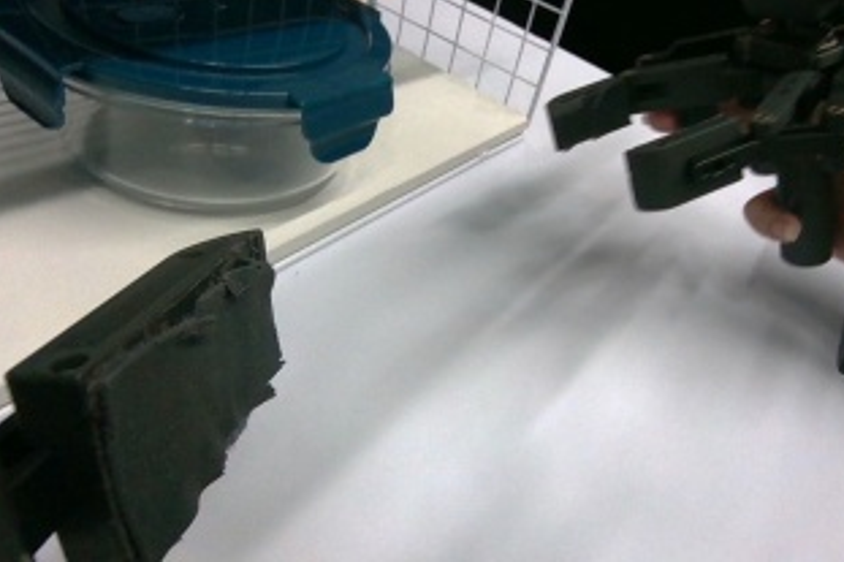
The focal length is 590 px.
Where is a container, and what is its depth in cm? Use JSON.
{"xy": [183, 80], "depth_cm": 20.8}
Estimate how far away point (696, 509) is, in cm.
22.3
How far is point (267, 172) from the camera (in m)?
0.245
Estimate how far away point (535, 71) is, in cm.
51.7
